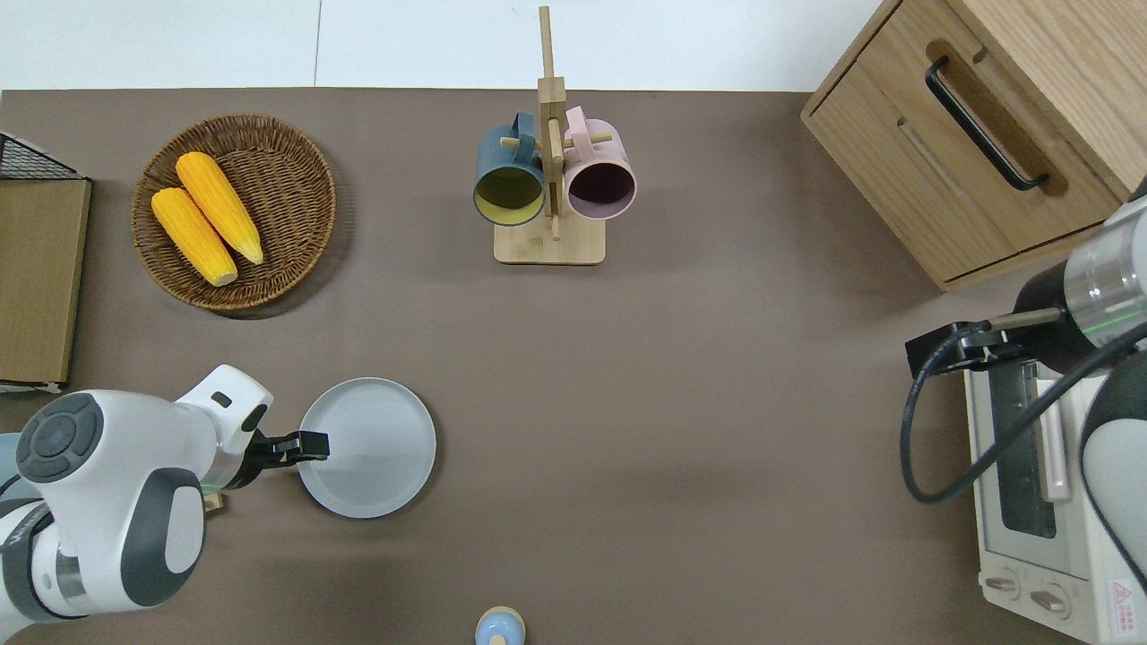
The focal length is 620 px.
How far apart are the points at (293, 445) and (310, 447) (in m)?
0.021
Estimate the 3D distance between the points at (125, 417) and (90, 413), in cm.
2.3
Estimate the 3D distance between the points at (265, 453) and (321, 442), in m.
0.074
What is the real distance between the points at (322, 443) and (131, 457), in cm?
26.5
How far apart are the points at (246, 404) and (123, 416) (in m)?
0.134
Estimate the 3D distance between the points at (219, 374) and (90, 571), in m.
0.211
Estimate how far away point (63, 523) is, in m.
0.465
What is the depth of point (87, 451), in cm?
46.2
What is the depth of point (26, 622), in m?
0.494
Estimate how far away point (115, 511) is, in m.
0.477
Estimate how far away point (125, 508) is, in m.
0.483
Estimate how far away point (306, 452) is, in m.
0.708
